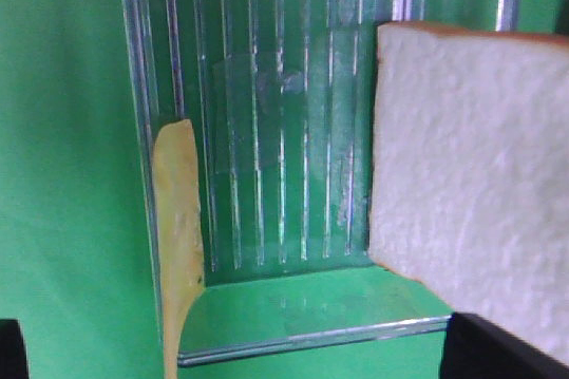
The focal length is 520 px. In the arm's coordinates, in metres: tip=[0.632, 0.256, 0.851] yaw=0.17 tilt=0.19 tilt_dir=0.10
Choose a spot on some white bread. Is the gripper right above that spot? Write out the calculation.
White bread: at (471, 218)
Where the gripper would land: (186, 209)
Offset right in the image ≈ 0.095 m
Offset up in the image ≈ 0.008 m
Image right, in the arm's axes = (cos(yaw), sin(yaw)) = (cos(0.17), sin(0.17)) = (0.986, 0.169)
Image up, in the arm's axes = (-sin(yaw), cos(yaw)) = (-0.169, 0.986)
Move = offset right * image right + offset up * image up = 0.095 * (0.986, 0.169) + 0.008 * (-0.169, 0.986) = (0.092, 0.024) m
Goal = tip + move = (0.632, 0.256) + (0.092, 0.024) = (0.724, 0.280) m
Distance to move = sqrt(0.092^2 + 0.024^2) = 0.095 m
Lined up (within 0.02 m)? 0.095 >= 0.02, so no
